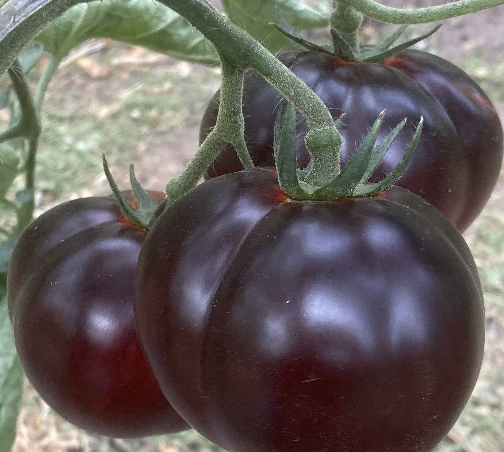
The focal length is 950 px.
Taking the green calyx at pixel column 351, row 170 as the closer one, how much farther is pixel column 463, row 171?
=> 5.0cm
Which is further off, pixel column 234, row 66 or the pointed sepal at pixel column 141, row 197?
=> The pointed sepal at pixel column 141, row 197
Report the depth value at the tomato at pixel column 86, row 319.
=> 24.1cm
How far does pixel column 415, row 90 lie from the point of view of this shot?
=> 25.6cm
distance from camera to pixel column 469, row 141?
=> 26.0cm
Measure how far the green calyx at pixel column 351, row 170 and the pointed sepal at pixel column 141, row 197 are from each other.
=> 7.5cm
